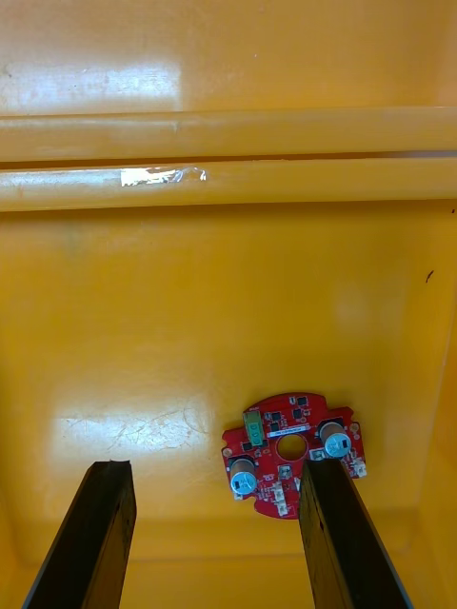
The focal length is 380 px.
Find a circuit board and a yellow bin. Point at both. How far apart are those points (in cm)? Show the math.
Circuit board: at (276, 485), depth ≈ 24.7 cm
Yellow bin: at (170, 225), depth ≈ 20.6 cm
Gap in the image plane ≈ 17.7 cm
Depth gap = 24.7 - 20.6 = 4.1 cm
Distance = √(gap in the image plane² + depth gap²) = √(17.7² + 4.1²) = 18.2 cm
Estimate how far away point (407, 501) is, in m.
0.27
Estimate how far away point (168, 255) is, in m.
0.21
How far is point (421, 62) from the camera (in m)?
0.18
